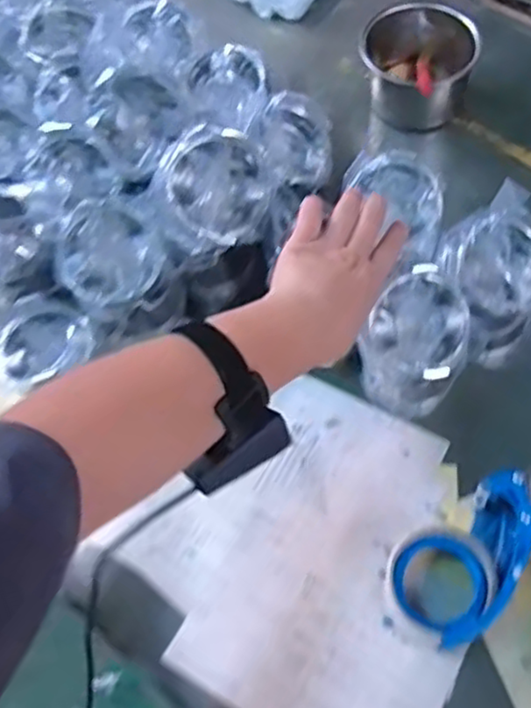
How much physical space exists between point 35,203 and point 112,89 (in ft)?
0.43

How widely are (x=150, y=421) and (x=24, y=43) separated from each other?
1.823ft

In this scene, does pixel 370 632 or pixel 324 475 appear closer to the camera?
pixel 370 632

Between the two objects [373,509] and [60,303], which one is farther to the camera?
[60,303]

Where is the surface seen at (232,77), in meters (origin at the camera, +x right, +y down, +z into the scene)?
(-0.031, -0.287, 0.713)

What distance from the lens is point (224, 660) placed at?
1.832ft

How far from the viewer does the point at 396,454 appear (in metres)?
0.61

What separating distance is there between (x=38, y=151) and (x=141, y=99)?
111mm

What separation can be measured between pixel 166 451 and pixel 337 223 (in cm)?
22.6

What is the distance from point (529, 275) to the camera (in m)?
0.57

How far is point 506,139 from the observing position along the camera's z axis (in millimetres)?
757

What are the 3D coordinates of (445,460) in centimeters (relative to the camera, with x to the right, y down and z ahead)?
(16.5, 9.7, 60.6)

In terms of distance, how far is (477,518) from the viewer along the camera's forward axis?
0.58 meters

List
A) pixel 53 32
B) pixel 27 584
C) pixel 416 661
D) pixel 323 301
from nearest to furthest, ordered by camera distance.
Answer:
pixel 27 584, pixel 323 301, pixel 416 661, pixel 53 32

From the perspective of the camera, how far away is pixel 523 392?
61.7 centimetres

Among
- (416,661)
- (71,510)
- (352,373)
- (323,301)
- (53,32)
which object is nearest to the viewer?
(71,510)

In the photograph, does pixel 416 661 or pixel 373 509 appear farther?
pixel 373 509

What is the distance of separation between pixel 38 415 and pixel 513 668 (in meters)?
0.41

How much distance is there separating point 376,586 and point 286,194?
347 millimetres

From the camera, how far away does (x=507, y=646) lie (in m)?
0.53

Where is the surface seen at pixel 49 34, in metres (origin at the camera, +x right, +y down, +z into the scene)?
(-0.230, -0.347, 0.772)

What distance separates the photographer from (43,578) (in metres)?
0.30

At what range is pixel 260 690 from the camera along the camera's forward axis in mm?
544
